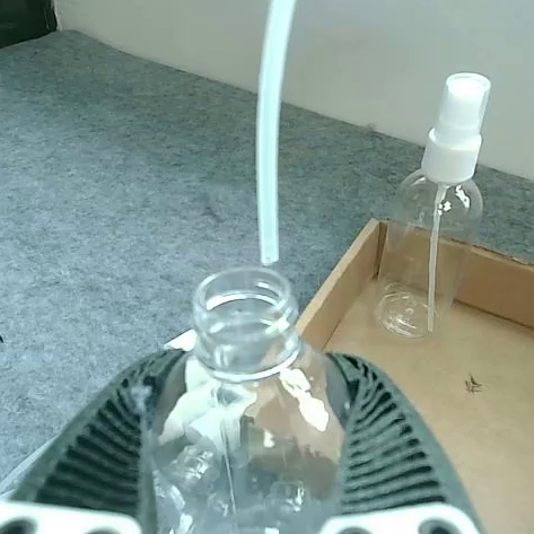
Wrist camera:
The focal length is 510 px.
> How about the bottle at x=435, y=220, does it exceed 26mm across? (Y/N)
Y
> How far back from the lens is the cardboard box? Report lengths in millimeters.
242
> Tell me the distance from the camera to the bottle at x=435, y=220. Report lengths in millimeters.
237
